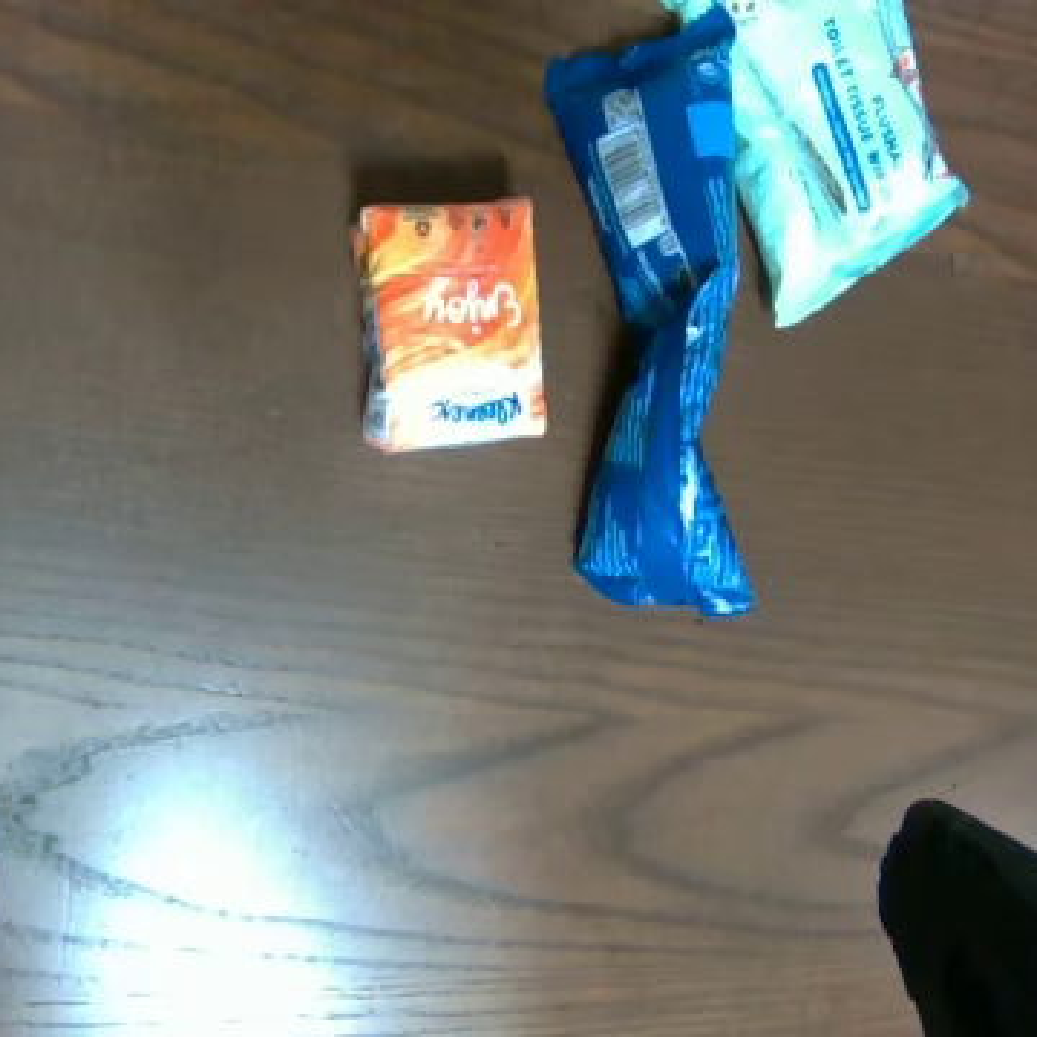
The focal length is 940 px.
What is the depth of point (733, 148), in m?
0.28
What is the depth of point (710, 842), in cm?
36.5
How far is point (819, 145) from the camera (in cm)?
29.6
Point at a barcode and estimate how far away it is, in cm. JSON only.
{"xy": [629, 159], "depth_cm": 29.0}
